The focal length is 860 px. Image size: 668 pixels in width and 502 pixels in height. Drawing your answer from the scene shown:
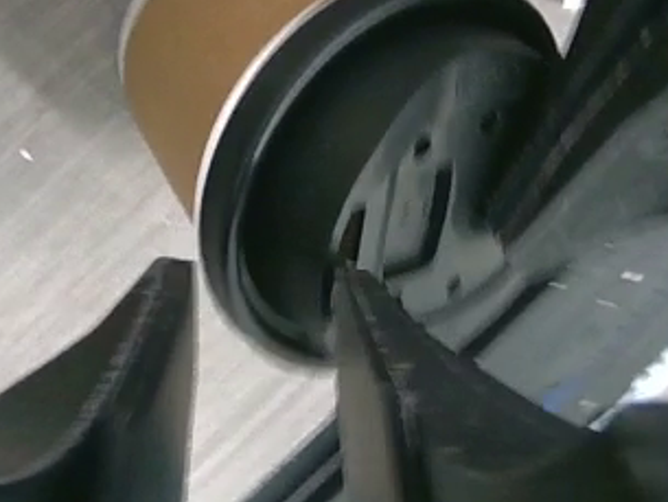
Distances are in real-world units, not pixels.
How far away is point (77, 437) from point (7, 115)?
17.0 cm

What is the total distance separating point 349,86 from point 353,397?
0.211 ft

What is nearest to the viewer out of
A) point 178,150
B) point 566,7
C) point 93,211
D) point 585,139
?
point 585,139

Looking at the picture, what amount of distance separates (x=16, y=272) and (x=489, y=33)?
0.512 ft

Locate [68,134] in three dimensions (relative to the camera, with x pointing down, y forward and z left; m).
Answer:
(-0.032, 0.233, 0.074)

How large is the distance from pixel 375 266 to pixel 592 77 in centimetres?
5.2

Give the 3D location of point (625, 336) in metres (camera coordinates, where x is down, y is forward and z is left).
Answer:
(0.041, 0.433, -0.141)

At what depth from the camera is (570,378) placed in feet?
1.398

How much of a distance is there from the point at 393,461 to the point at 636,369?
1.337 feet

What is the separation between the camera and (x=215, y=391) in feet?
1.021

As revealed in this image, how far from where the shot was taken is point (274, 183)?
0.510 ft

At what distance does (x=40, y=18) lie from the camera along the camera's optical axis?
0.213 meters

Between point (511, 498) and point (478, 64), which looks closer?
point (511, 498)

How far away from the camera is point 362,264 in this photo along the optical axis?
16.2cm

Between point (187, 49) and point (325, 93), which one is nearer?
point (325, 93)

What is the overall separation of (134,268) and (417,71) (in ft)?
0.478

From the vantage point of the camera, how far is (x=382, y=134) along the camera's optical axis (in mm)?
147

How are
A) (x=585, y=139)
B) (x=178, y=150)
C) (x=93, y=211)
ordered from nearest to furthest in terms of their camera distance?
(x=585, y=139) → (x=178, y=150) → (x=93, y=211)

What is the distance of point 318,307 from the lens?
0.164 meters

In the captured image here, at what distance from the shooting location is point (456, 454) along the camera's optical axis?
2.70 inches

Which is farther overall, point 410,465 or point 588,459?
point 410,465

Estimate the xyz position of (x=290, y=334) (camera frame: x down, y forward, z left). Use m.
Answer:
(0.016, 0.175, 0.009)

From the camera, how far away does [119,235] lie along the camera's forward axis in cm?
25.8
